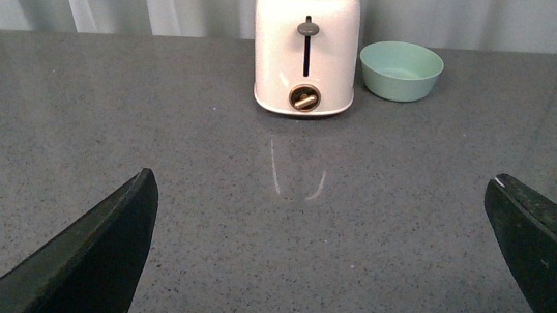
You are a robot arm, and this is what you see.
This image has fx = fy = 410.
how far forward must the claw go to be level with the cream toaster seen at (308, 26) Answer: I'd say 14.2 in.
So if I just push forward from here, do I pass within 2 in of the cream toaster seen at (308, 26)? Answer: no
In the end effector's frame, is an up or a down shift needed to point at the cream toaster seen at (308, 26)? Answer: Move the gripper down.
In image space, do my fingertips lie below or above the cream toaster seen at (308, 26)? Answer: In the image, the fingertips are below the cream toaster seen at (308, 26).
